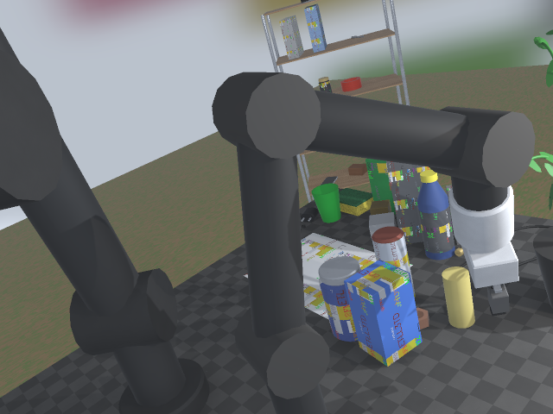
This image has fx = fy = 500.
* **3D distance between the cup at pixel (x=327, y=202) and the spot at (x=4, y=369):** 83 inches
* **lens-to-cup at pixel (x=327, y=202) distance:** 47 inches
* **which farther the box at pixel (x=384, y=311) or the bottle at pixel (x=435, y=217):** The bottle
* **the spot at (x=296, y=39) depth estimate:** 102 inches
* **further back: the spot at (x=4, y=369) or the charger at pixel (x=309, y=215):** The spot at (x=4, y=369)
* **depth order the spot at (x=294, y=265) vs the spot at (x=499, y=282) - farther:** The spot at (x=499, y=282)
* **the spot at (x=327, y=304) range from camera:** 31 inches
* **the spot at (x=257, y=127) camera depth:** 17 inches
